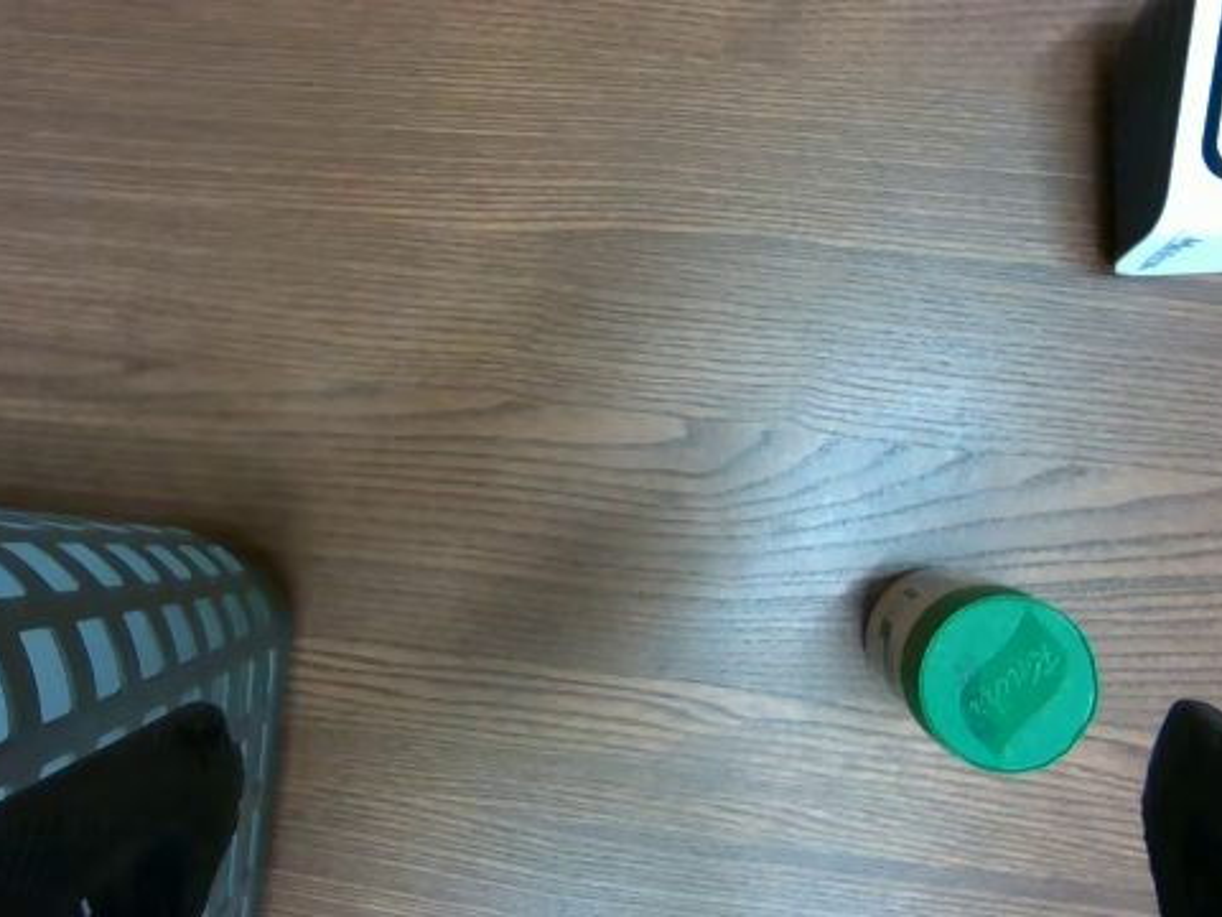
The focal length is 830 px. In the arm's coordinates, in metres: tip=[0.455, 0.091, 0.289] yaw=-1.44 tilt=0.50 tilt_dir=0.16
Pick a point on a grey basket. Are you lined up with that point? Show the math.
Grey basket: at (31, 627)
Going straight down, the gripper lands at: (648, 560)
Error right in the image: about -0.150 m
Error up in the image: about -0.004 m
Image right, in the arm's axes = (cos(yaw), sin(yaw)) = (cos(-1.44), sin(-1.44)) = (0.130, -0.991)
Image up, in the arm's axes = (-sin(yaw), cos(yaw)) = (0.991, 0.130)
Move = error right * image right + error up * image up = -0.150 * (0.130, -0.991) + (-0.004) * (0.991, 0.130) = (-0.023, 0.148) m
Target = tip + move = (0.455, 0.091) + (-0.023, 0.148) = (0.432, 0.239) m
Distance to move = sqrt((-0.023)^2 + 0.148^2) = 0.150 m
Lined up (within 0.02 m)? 0.150 >= 0.02, so no
